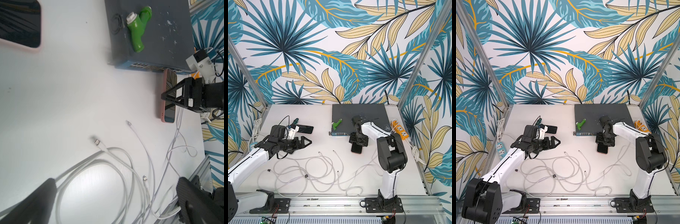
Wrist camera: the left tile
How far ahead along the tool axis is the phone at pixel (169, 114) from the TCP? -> 27.2 cm
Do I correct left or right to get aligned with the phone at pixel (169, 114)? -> Right
